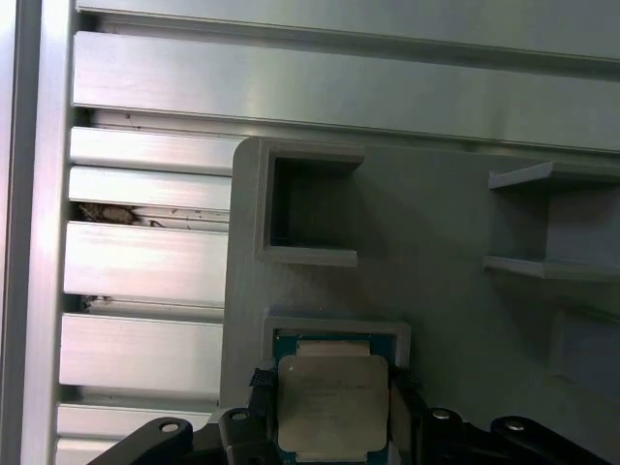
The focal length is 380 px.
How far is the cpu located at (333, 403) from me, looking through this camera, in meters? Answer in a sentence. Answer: Along the camera's viewing axis, the cpu located at (333, 403) is 0.142 m out.
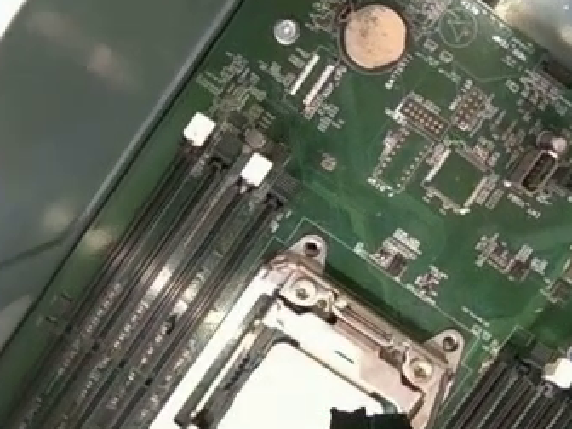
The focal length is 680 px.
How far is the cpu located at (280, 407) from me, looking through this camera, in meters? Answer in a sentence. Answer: Along the camera's viewing axis, the cpu located at (280, 407) is 0.222 m out.
